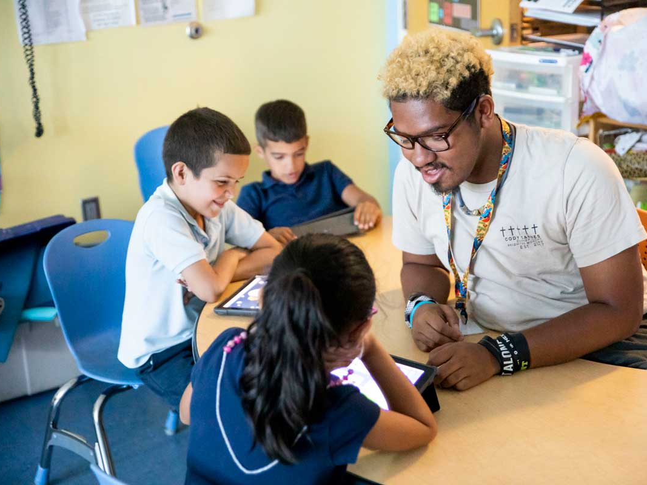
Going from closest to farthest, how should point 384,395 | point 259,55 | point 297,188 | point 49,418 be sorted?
point 384,395 → point 49,418 → point 297,188 → point 259,55

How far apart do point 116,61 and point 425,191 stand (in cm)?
182

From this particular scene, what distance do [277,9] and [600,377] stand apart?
8.05ft

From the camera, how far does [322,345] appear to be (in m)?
0.99

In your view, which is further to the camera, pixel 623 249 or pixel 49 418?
pixel 49 418

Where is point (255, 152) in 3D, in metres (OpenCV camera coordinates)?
(-0.29, -0.39, 3.06)

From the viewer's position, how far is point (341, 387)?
1.06m

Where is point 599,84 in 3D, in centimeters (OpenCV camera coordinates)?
(100, -57, 254)

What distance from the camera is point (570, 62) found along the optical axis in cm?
266

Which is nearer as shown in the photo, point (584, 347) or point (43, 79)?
point (584, 347)

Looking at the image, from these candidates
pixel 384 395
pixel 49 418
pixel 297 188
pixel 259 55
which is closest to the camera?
pixel 384 395

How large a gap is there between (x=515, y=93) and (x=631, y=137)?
0.51 m

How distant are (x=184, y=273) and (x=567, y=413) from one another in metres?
0.99

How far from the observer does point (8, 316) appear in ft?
8.22

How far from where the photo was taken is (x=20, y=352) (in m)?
2.69

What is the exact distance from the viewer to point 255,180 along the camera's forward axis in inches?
134

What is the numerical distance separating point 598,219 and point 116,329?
142 cm

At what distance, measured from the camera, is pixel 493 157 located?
4.96 feet

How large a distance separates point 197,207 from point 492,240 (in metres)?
0.81

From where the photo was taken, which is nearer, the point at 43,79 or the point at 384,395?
the point at 384,395

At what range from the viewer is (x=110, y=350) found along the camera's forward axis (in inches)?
81.1

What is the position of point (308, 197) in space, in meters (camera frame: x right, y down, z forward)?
(-0.06, -0.17, 2.70)

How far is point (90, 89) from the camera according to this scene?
2.91 meters
